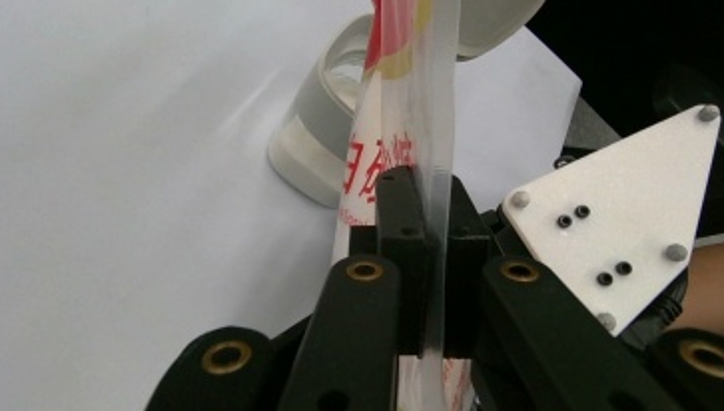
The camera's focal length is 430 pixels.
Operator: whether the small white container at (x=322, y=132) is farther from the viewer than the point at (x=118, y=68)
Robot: no
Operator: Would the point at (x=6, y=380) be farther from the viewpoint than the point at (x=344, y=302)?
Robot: yes
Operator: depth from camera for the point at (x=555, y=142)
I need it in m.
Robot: 0.439
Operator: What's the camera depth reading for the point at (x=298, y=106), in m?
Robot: 0.237
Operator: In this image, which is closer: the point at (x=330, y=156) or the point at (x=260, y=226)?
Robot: point at (x=330, y=156)
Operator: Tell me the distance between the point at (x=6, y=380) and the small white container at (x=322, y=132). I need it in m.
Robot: 0.188
